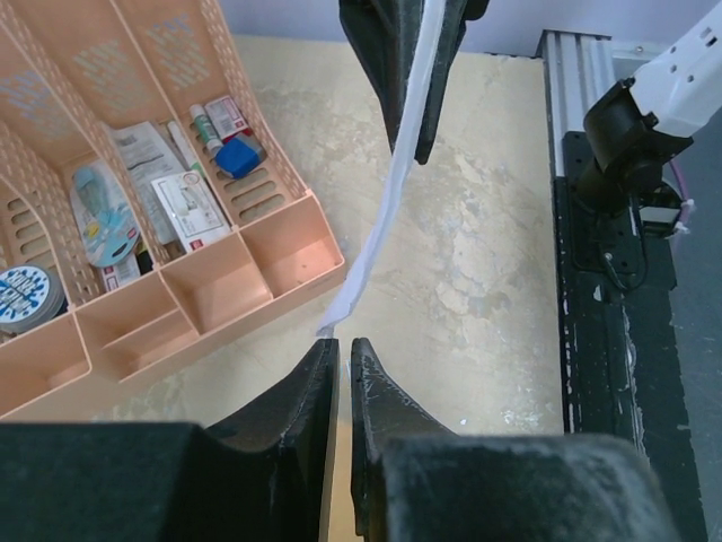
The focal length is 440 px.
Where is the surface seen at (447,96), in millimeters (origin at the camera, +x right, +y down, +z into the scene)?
(113, -250, 614)

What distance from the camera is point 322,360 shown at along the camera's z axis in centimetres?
11.7

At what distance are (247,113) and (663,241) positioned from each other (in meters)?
0.517

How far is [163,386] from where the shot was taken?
1.462 feet

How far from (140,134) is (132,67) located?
80 mm

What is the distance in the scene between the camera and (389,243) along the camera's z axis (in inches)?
20.23

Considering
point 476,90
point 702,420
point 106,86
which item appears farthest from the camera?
point 476,90

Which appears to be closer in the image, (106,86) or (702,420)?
(702,420)

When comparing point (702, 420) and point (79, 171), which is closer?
point (702, 420)

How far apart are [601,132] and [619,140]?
24mm

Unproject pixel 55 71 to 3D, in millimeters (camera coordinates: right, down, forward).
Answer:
(-310, -202, 433)

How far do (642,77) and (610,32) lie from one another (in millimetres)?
333

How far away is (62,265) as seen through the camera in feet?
1.351

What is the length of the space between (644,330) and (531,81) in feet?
1.241

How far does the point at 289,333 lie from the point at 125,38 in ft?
1.193

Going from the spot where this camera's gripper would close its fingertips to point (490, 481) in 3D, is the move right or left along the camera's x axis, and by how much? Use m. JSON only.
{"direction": "right", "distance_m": 0.017}

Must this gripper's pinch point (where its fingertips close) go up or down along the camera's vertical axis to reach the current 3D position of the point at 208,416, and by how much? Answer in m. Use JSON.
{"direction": "down", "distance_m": 0.115}

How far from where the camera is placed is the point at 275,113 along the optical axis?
0.602m

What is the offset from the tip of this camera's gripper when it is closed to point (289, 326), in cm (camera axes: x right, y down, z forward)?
(-7.5, 3.1, 32.3)

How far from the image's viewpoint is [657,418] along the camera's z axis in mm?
420

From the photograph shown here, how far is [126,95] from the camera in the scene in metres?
0.520

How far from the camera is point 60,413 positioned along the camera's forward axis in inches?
15.54

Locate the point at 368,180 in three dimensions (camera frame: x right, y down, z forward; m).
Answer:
(0.002, -0.119, 0.552)

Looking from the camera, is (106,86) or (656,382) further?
(106,86)

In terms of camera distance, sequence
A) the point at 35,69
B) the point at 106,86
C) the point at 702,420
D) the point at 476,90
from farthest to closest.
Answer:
1. the point at 476,90
2. the point at 106,86
3. the point at 702,420
4. the point at 35,69

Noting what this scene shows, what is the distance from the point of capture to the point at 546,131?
0.585 metres

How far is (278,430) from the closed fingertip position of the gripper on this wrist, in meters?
0.076
